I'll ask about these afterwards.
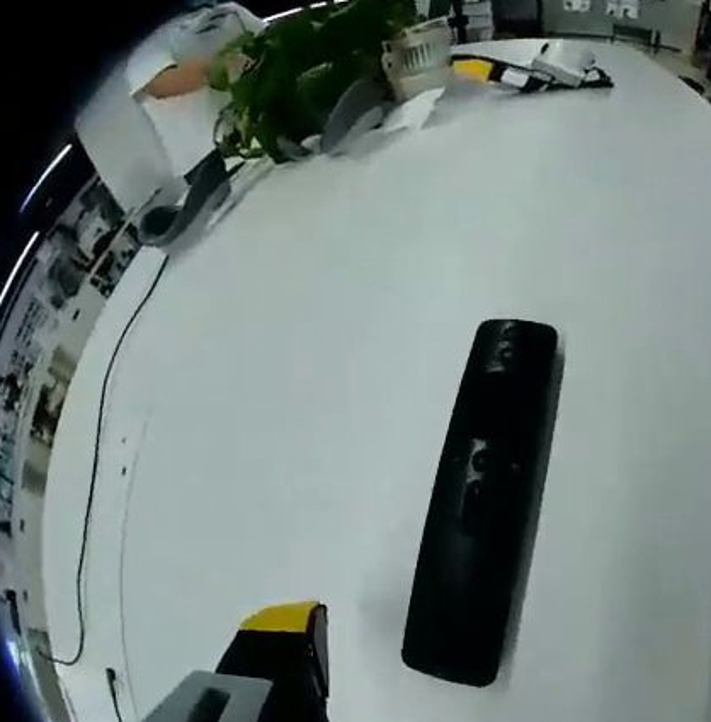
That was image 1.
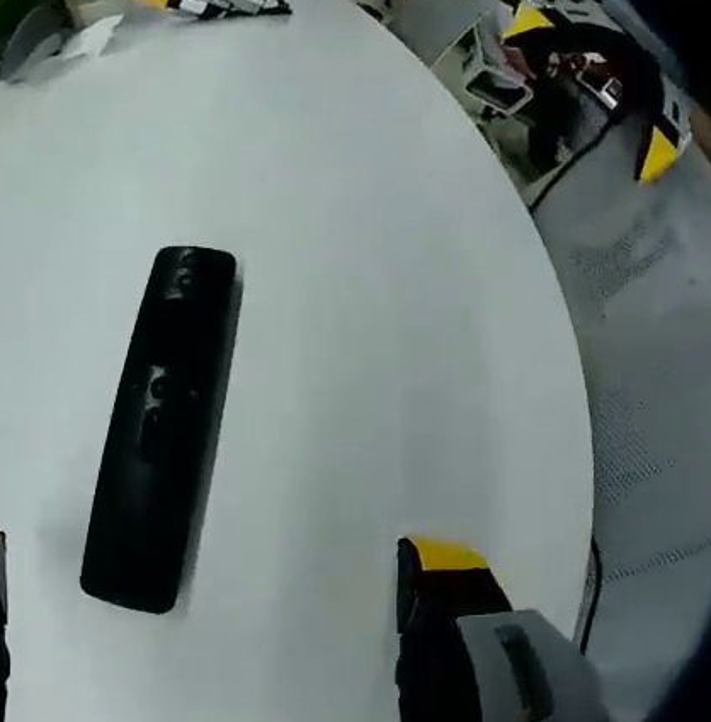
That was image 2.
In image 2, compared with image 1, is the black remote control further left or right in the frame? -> Left.
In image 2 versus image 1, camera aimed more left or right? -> Right.
